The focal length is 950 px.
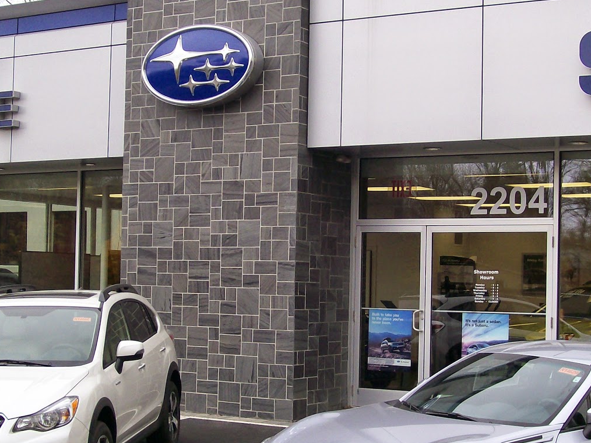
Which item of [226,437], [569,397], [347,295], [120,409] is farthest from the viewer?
[347,295]

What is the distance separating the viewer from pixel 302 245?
11.8 metres

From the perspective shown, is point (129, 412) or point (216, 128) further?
point (216, 128)

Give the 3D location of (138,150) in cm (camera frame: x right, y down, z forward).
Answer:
(-214, -97, 1289)

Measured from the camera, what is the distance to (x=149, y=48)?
12814 millimetres

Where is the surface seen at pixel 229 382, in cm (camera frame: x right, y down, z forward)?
(-85, 206, 1204)

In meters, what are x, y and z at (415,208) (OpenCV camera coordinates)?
(1.59, -0.17, 12.54)

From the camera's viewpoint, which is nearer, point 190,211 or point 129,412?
point 129,412

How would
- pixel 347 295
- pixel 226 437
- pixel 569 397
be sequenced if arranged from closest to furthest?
pixel 569 397
pixel 226 437
pixel 347 295

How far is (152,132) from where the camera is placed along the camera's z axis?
1280 cm

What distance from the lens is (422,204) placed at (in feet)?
41.1

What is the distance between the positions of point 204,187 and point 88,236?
11.5ft

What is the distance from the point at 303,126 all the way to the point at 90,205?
4729 mm

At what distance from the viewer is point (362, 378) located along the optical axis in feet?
41.9

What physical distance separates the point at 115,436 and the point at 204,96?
5727mm

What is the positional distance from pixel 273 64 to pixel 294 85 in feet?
1.38

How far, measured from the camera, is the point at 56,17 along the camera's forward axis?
14.1 metres

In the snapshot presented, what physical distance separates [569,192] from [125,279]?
5946 millimetres

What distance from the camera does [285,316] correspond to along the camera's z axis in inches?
462

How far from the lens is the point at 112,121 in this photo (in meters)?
13.5

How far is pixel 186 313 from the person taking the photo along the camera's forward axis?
1240 cm

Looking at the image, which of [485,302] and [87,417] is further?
[485,302]

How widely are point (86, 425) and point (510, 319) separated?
21.4 feet
